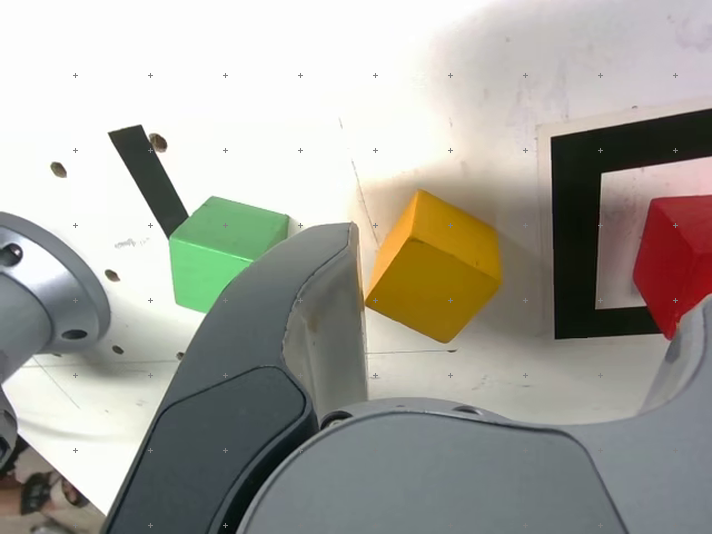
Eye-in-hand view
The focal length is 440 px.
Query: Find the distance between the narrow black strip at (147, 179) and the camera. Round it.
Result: 21 centimetres
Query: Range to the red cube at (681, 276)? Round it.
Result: 15 centimetres
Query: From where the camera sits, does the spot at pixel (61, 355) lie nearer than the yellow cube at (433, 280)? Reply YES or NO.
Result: NO
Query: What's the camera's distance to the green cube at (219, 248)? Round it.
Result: 18 centimetres
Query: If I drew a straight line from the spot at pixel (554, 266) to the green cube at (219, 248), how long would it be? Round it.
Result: 15 centimetres
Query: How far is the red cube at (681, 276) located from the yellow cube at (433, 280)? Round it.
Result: 9 centimetres
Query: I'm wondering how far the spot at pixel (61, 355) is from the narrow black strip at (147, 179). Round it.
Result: 19 centimetres
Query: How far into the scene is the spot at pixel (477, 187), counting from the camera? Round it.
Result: 18 centimetres
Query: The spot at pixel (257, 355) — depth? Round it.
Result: 8 centimetres
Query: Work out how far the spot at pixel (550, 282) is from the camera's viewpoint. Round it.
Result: 20 centimetres
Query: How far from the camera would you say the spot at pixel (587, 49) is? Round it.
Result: 15 centimetres
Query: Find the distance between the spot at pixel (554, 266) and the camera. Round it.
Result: 20 centimetres
